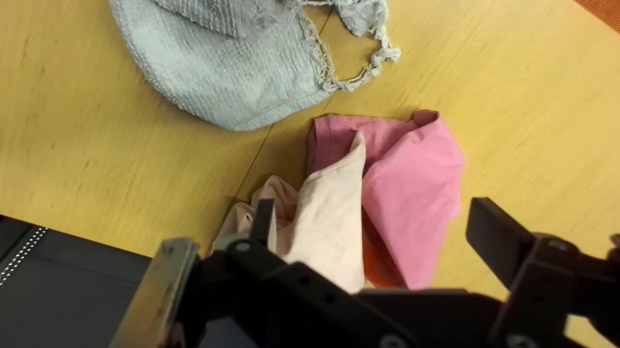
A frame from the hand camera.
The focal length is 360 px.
what is distance of the point at x=244, y=172 to the camera
Tell me briefly.
0.39 m from the camera.
What's the camera's distance to the pink cloth at x=416, y=193? Tell me briefly.
Maybe 0.33 m.
Of the point at x=172, y=232 and the point at x=382, y=22, is the latter farther from the camera? Return a boolean.
False
Depth-wise, which is further back, the point at x=411, y=275 or the point at x=592, y=282? Tell me briefly.
The more distant is the point at x=411, y=275.
What is the distance between the camera and the point at x=365, y=19? Tell me briefly.
Around 0.31 m.
